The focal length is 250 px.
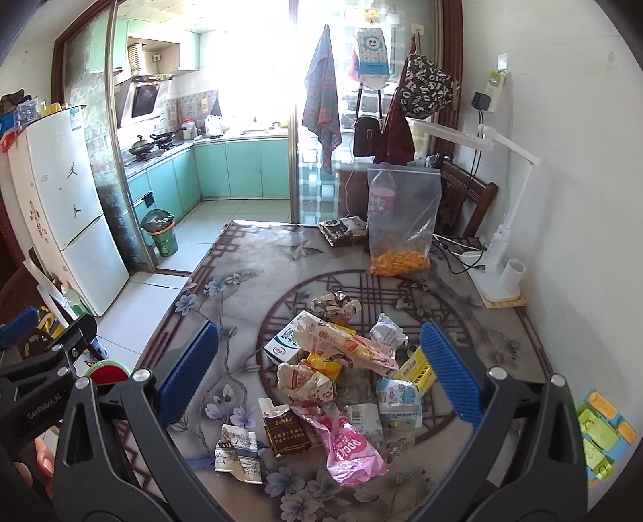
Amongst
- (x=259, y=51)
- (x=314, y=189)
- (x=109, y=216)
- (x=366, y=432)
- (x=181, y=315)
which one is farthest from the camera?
(x=259, y=51)

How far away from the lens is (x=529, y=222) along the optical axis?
0.487 m

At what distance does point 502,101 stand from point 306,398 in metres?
0.945

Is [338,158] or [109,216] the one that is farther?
[109,216]

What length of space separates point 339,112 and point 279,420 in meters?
1.149

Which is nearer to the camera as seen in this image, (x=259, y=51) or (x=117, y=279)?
(x=117, y=279)

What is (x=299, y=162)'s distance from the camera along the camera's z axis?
1.181 m

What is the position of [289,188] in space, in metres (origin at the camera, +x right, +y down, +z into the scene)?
(-0.159, -0.330, 1.247)

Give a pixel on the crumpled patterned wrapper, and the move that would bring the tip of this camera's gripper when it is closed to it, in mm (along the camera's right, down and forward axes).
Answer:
[238, 452], offset (-106, 221, 97)

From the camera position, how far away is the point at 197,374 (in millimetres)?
85

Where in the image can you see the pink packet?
(350, 450)

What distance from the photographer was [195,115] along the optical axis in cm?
264.1

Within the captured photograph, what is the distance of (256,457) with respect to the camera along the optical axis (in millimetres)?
234

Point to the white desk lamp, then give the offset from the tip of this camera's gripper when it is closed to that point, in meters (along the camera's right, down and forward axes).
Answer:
(498, 249), offset (0.496, -0.043, 0.428)

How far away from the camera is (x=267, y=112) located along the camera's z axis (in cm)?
260.7

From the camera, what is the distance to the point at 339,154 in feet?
3.714

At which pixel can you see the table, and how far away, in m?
(249, 265), 0.624 m

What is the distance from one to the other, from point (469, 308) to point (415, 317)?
150mm

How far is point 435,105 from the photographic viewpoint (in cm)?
75.4

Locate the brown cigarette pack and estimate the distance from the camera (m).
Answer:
[286,432], 0.258 m

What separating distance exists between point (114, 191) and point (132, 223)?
28.9 centimetres

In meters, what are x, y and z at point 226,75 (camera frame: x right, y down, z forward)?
(-1.184, -2.219, 2.355)
